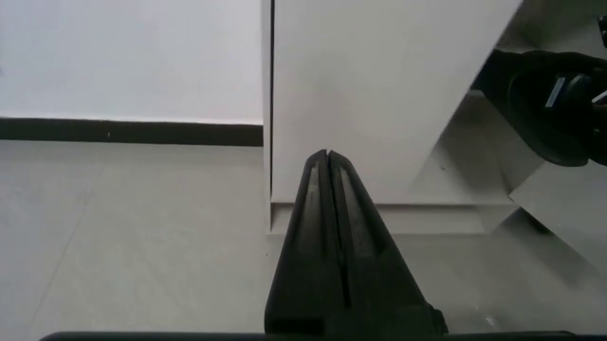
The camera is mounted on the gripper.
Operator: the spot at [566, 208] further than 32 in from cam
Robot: no
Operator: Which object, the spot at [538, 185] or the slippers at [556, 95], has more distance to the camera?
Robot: spot at [538, 185]
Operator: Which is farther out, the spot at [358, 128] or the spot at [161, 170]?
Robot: spot at [161, 170]
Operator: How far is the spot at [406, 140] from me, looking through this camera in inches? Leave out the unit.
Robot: 14
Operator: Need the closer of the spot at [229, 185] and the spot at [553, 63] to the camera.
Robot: spot at [553, 63]
